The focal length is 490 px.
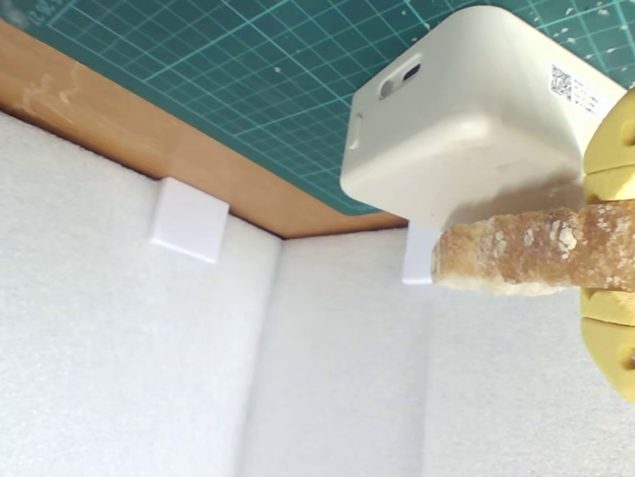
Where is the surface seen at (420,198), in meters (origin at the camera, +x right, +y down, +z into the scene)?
(0.056, -0.022, 0.268)

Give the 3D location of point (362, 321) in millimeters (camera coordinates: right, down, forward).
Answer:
(45, 83, 485)

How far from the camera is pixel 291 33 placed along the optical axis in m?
0.256

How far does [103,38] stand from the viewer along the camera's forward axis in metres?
0.287

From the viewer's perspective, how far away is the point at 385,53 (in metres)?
0.257

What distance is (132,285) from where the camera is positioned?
457mm

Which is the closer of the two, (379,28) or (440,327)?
(379,28)

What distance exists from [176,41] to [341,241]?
0.992ft

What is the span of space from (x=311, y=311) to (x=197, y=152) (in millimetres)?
215

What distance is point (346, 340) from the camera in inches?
19.30

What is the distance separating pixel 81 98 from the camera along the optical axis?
1.193ft

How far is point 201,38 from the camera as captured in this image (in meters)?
0.272

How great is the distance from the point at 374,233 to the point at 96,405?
0.304 metres

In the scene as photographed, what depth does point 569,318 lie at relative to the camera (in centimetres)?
35.7

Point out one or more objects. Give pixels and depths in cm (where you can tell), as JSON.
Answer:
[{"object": "bread", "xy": [571, 248]}, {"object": "white block", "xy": [471, 126], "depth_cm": 20.3}]

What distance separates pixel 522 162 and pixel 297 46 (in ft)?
0.426

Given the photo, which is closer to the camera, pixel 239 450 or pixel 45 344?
pixel 45 344

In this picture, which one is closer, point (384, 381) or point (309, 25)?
point (309, 25)
